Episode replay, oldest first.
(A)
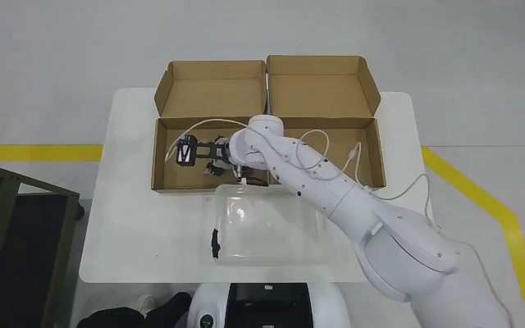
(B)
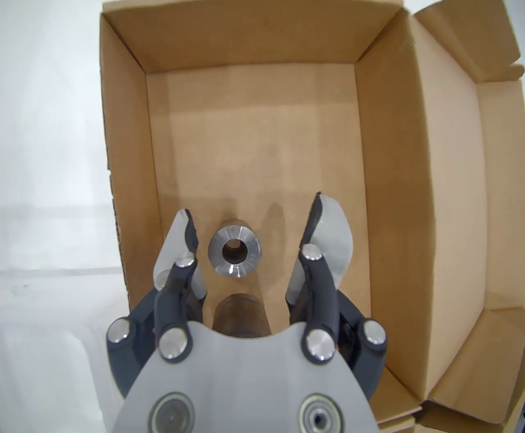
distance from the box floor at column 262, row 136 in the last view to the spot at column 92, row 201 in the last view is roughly 0.17 metres
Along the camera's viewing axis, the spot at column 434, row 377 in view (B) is 0.14 metres out.
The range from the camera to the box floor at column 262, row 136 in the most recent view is 0.18 metres.
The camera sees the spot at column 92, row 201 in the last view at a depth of 0.18 metres.
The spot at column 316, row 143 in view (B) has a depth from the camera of 0.19 metres.
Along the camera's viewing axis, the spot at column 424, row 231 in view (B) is 0.14 metres out.
